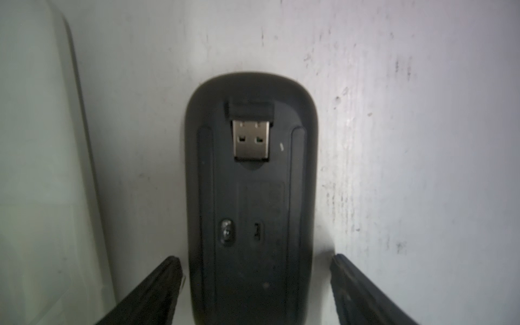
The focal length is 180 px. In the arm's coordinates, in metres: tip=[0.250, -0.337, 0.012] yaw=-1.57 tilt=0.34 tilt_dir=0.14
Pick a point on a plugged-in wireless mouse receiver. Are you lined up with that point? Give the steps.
Plugged-in wireless mouse receiver: pixel (252, 130)
Where the gripper would land: (257, 263)
Error right in the image ~ 0.000 m
Error up in the image ~ 0.064 m
Image right, in the arm's axes = (cos(yaw), sin(yaw)) = (cos(-1.57), sin(-1.57)) = (0.001, -1.000)
Image up, in the arm's axes = (-sin(yaw), cos(yaw)) = (1.000, 0.001)
Move = error right * image right + error up * image up = 0.000 * (0.001, -1.000) + 0.064 * (1.000, 0.001) = (0.064, 0.000) m
Goal = tip + move = (0.250, -0.337) + (0.064, 0.000) = (0.314, -0.337) m
Distance to move = sqrt(0.064**2 + 0.000**2) = 0.064 m
Lined up (within 0.02 m)? 0.064 >= 0.02, so no
